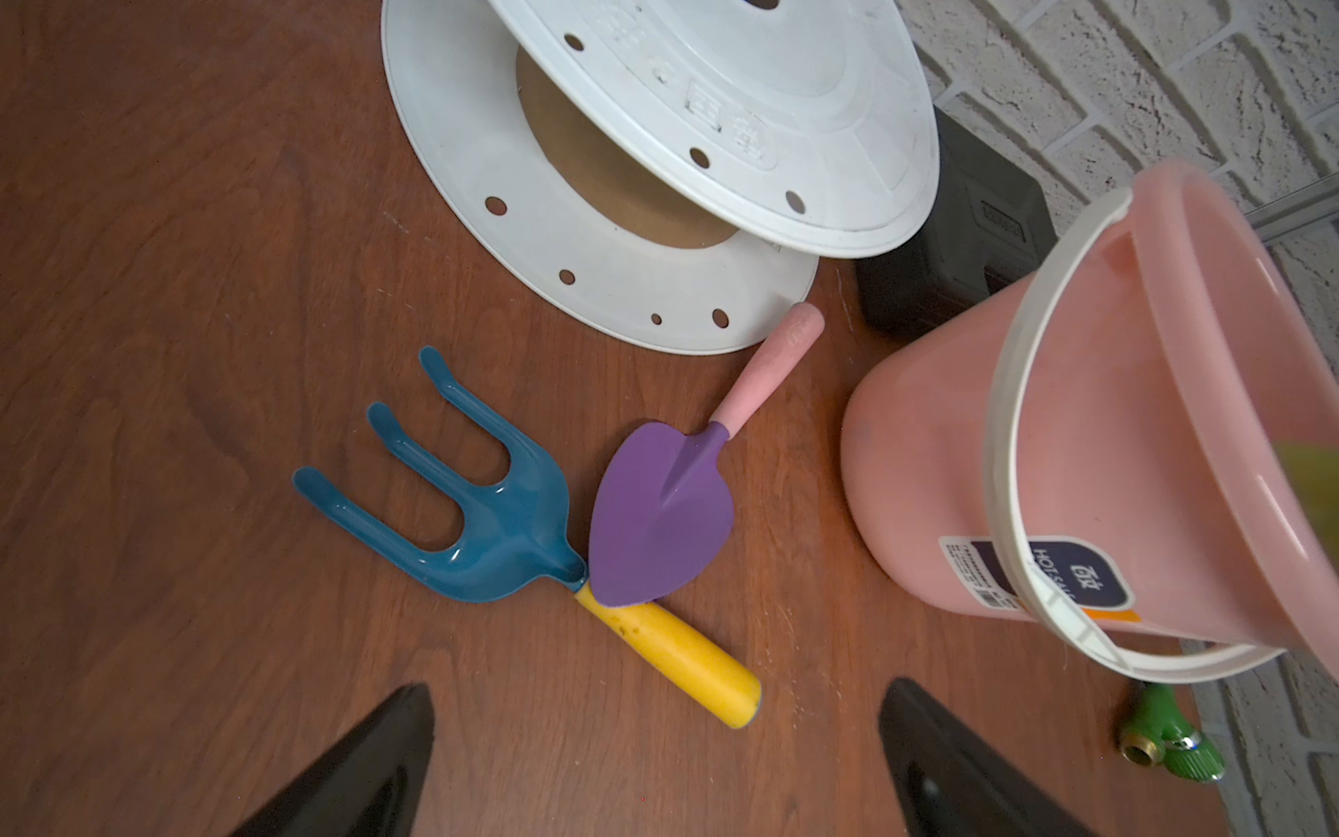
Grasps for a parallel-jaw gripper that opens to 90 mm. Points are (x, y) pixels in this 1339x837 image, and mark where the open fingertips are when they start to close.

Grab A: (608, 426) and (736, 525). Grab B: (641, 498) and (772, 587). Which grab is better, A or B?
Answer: A

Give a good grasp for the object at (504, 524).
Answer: [[628, 409], [725, 557]]

